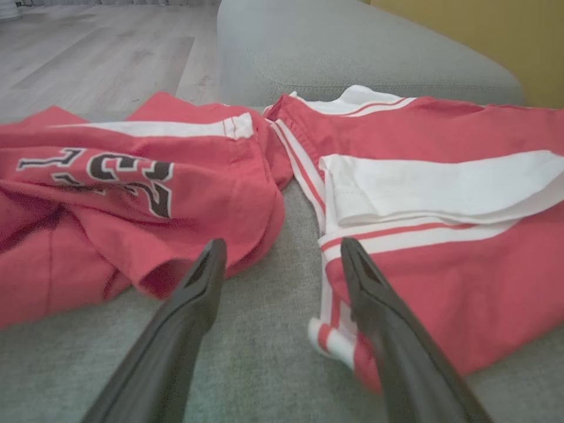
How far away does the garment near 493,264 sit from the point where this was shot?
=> 12.0 cm
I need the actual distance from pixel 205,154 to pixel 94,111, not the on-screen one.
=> 118.9 cm
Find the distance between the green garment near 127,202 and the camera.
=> not in frame
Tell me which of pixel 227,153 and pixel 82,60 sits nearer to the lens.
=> pixel 227,153
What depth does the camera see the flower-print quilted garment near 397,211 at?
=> no flower-print quilted garment visible
